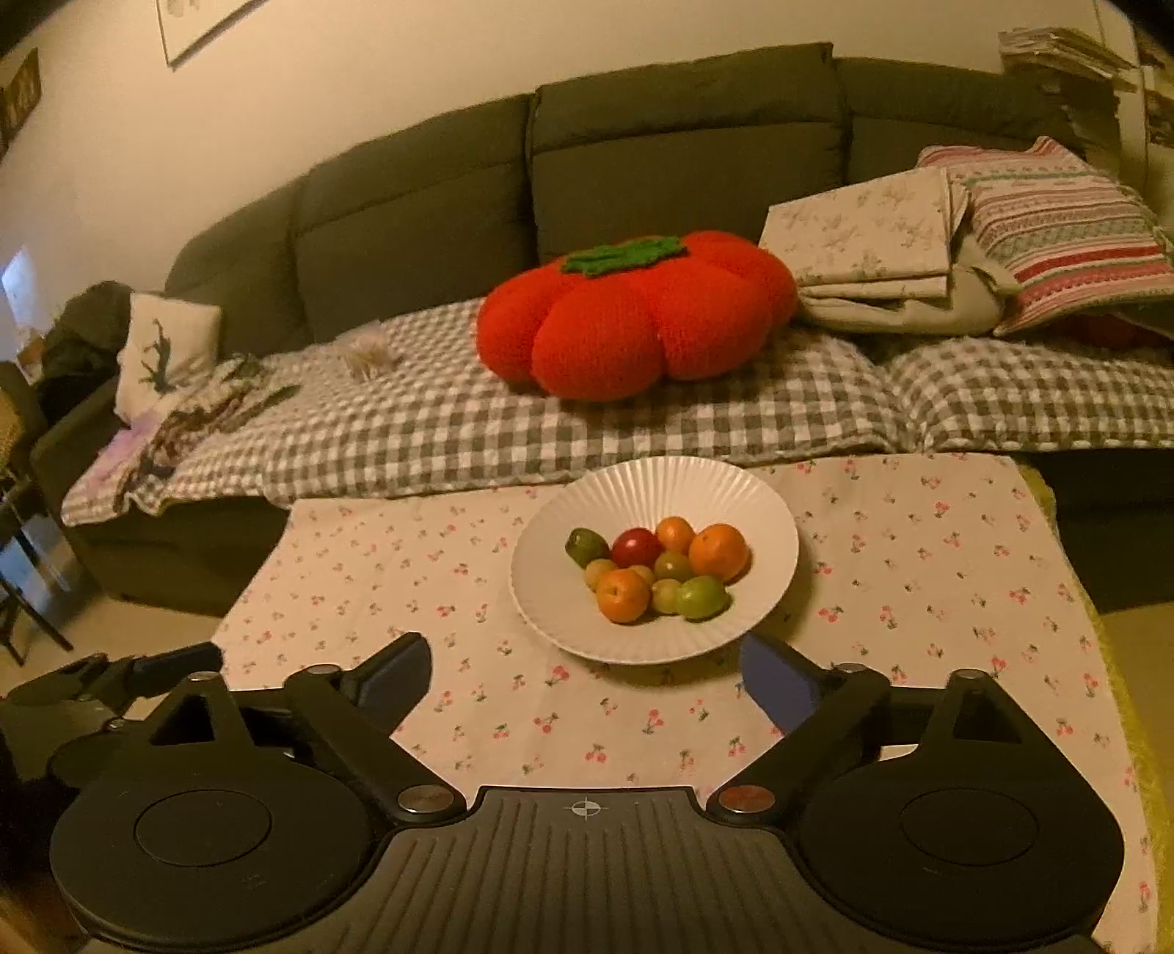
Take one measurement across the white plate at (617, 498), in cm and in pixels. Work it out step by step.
Physical span: about 20.6 cm
Edges: (512, 560), (797, 560)
Apparent span = 797 - 512 = 285 px
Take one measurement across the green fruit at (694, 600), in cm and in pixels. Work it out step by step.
Physical span: about 3.3 cm
Edges: (677, 607), (725, 588)
Apparent span = sqrt((725 - 677)^2 + (607 - 588)^2) = 52 px
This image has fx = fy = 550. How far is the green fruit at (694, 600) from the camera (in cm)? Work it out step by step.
Distance = focal length * physical span / apparent span = 550 * 3.3 / 52 = 34.9 cm
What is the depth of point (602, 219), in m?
0.88
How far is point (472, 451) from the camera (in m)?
0.55
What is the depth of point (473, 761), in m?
0.32
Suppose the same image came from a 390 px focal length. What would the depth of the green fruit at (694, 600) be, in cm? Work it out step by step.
Distance = focal length * physical span / apparent span = 390 * 3.3 / 52 = 24.8 cm
